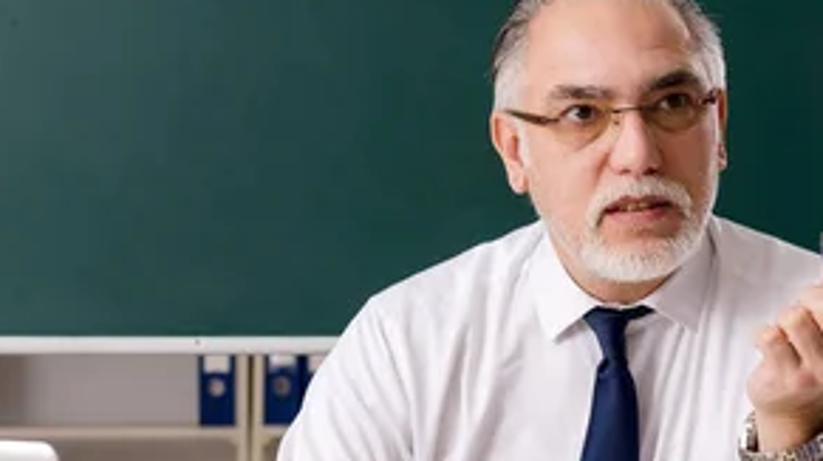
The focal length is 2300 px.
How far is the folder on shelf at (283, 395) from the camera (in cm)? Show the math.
Opposite edges: (286, 354), (284, 427)
Physical size ≈ 16.8 cm
Apparent size = sqrt((286 - 284)^2 + (427 - 354)^2) = 73 px
Depth = focal length * physical size / apparent size = 2300 * 16.8 / 73 = 529.3 cm
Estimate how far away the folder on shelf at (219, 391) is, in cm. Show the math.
Opposite edges: (216, 355), (216, 427)
Physical size ≈ 16.8 cm
Apparent size = 427 - 355 = 72 px
Depth = focal length * physical size / apparent size = 2300 * 16.8 / 72 = 536.7 cm
